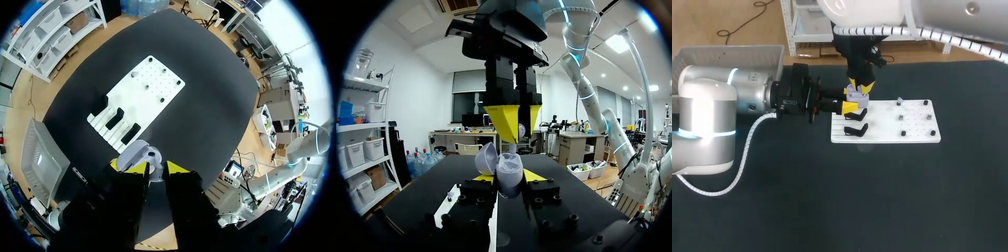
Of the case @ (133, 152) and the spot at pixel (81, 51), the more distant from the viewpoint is the spot at pixel (81, 51).
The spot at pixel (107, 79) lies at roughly 308 millimeters from the camera.
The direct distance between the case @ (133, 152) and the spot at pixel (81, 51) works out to 1671 millimeters.
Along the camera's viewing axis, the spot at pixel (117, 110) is 278 millimeters out.
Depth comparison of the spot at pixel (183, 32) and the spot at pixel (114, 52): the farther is the spot at pixel (183, 32).
